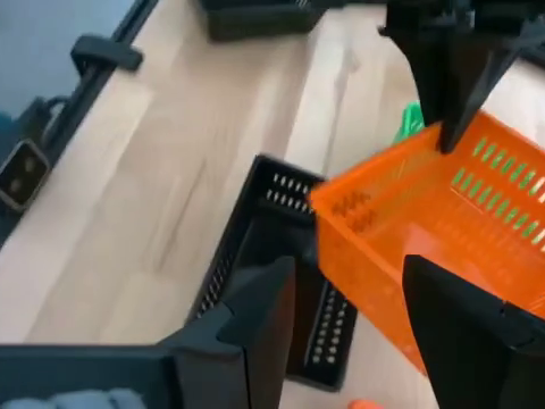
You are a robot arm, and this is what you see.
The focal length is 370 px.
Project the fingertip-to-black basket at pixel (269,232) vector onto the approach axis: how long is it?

Approximately 20.5 centimetres

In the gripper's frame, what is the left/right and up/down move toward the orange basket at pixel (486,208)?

Right by 10.7 centimetres, down by 3.2 centimetres

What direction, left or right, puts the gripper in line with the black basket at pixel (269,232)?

Left

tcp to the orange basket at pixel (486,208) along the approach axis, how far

Approximately 13.7 centimetres

